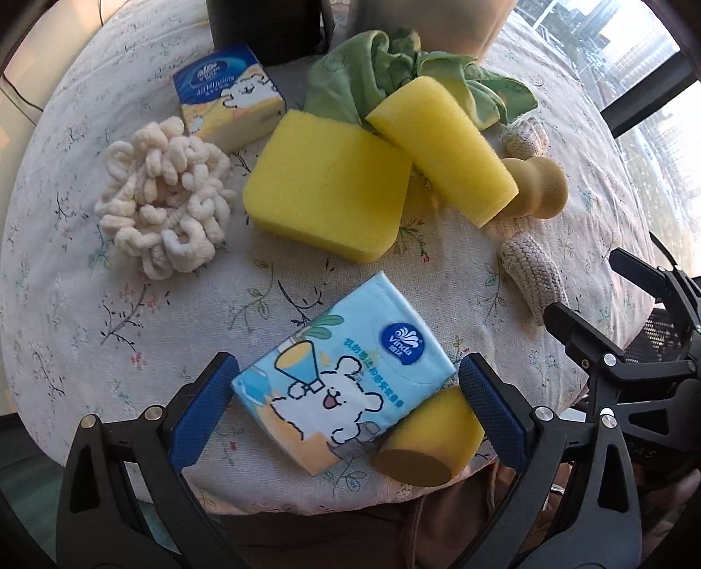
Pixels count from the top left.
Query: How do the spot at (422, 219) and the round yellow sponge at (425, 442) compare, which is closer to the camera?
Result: That would be the round yellow sponge at (425, 442).
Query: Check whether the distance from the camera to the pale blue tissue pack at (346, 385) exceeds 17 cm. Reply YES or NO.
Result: NO
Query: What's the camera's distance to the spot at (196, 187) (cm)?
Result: That's 9.3 cm.
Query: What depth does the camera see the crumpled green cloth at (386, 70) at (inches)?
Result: The depth is 4.4 in.
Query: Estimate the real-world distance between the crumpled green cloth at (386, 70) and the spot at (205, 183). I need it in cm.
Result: Looks like 10.9 cm.
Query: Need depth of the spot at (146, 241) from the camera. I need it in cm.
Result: Looks like 9.0 cm.
